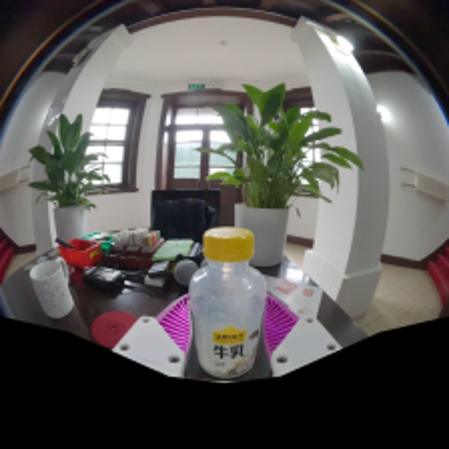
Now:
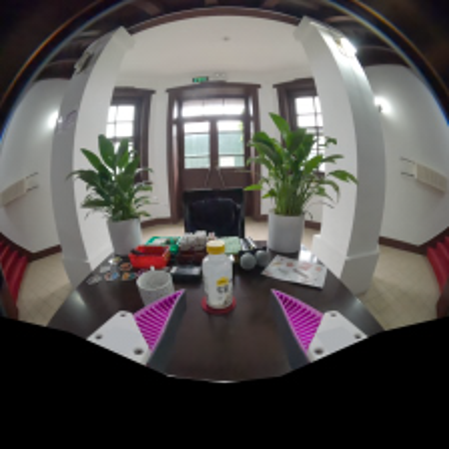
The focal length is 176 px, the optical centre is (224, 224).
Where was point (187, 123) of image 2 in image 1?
[180, 131]
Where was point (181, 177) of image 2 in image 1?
[169, 186]
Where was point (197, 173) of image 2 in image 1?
[186, 183]
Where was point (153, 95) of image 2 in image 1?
[148, 99]
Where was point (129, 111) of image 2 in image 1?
[123, 114]
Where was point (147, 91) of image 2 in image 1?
[143, 95]
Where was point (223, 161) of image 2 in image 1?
[213, 172]
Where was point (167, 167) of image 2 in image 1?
[156, 176]
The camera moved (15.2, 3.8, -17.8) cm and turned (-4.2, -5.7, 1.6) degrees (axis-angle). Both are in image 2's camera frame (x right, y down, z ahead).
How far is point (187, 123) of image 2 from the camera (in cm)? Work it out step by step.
Same point in image 1: (180, 131)
Lens distortion: too large to triangulate
Depth by eye ≈ 383.3 cm
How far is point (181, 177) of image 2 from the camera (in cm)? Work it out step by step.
Same point in image 1: (169, 186)
Lens distortion: small
With the camera's turn undone = (169, 186) rotated by (4.2, 5.7, -1.6) degrees = (186, 175)
Parallax in x = 186 - 181 = 5 px, too small to triangulate
Depth by eye ≈ 429.0 cm
